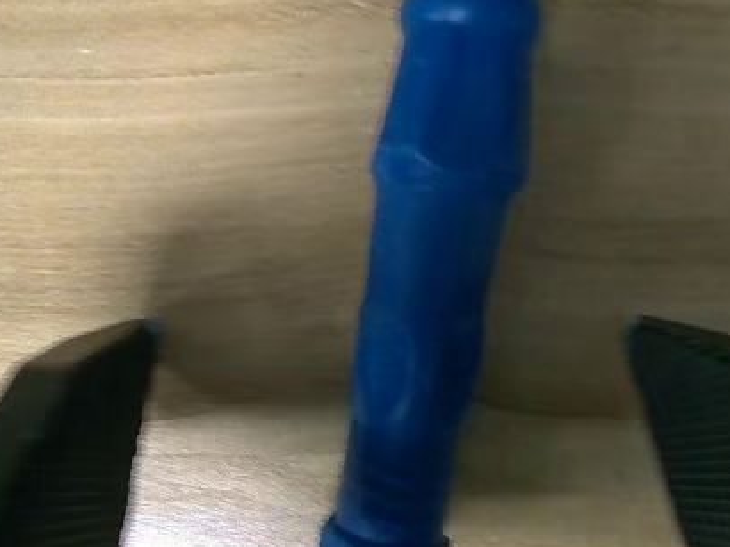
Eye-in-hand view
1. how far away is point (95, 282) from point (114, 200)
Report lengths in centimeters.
1.2
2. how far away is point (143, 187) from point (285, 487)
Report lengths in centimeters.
4.9
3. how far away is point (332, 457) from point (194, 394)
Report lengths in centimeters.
2.2
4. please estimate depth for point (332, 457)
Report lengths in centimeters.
10.4
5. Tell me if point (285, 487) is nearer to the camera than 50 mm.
nope
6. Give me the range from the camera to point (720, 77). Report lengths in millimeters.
104
